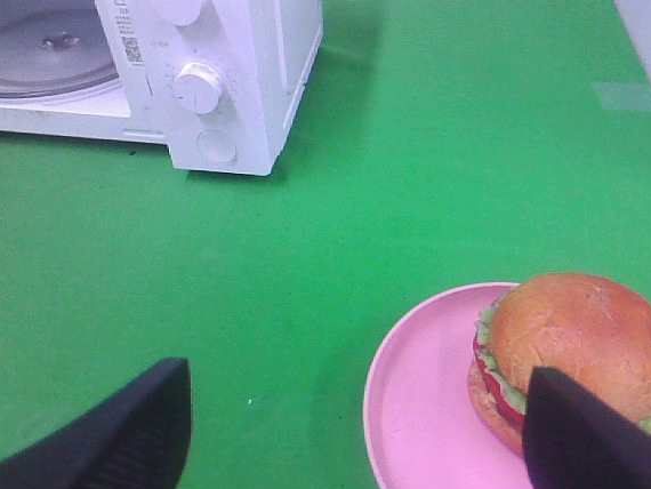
<question>Are the gripper fingertips closer than 540 millimeters to the pink plate at 422,446?
(A) No
(B) Yes</question>
<answer>(B)</answer>
<question>In the left-right direction, how far is the burger at 570,337 from the fingers?
(A) 122 millimeters to the right
(B) 122 millimeters to the left</question>
<answer>(A)</answer>
<question>I'd like the distance from the camera to the burger at 570,337.
(A) 331 millimeters
(B) 161 millimeters
(C) 474 millimeters
(D) 231 millimeters</question>
<answer>(A)</answer>
